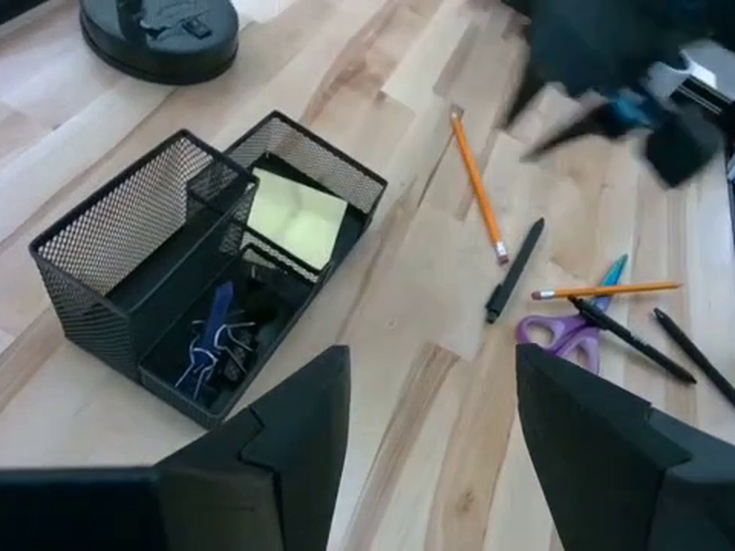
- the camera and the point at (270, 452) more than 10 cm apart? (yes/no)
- no
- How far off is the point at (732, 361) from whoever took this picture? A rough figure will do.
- approximately 40 cm
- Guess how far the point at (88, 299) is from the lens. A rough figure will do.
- approximately 23 cm
